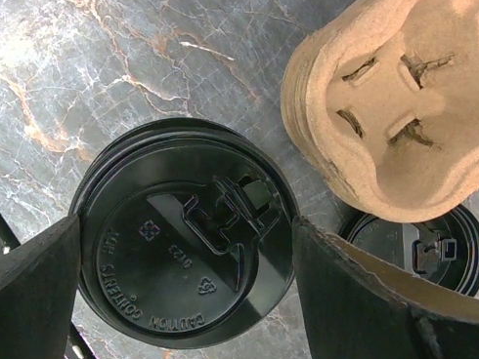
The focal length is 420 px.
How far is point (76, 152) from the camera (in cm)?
25.8
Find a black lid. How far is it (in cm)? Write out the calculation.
Position in the image: (183, 203)
Edge pixels: (172, 119), (200, 347)
Apparent span = sqrt((200 - 172)^2 + (347 - 119)^2) = 230 px
Actual span ≈ 8.7 cm
Distance = focal length * actual span / apparent span = 420 * 8.7 / 230 = 15.9 cm
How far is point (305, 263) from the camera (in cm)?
13.0
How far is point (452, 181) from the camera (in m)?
0.205
